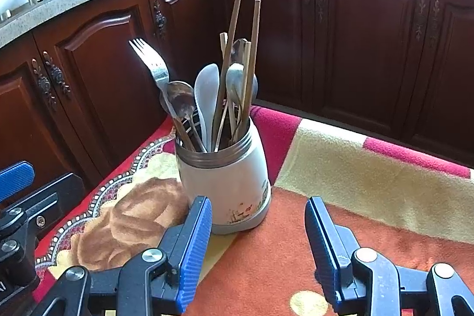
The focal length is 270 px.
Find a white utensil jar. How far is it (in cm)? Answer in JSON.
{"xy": [230, 176], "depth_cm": 25.8}
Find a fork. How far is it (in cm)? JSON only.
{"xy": [148, 56], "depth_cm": 25.2}
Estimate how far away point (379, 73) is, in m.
0.908
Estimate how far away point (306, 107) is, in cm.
121.1
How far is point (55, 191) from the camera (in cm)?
10.6
